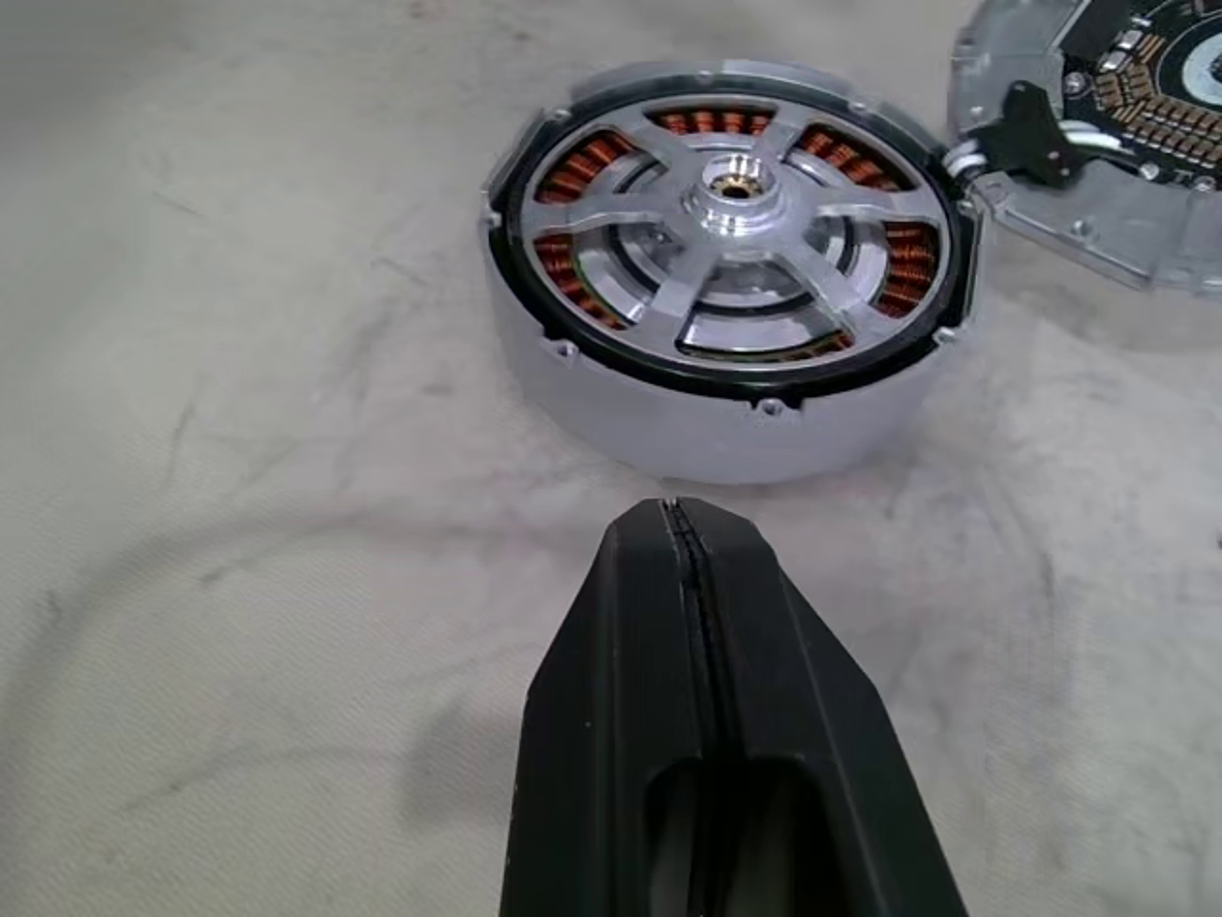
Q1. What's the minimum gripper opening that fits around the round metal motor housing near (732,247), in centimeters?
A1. 9.2

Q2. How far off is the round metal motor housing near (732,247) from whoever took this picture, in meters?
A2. 0.139

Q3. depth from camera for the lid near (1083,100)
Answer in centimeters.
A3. 14.5

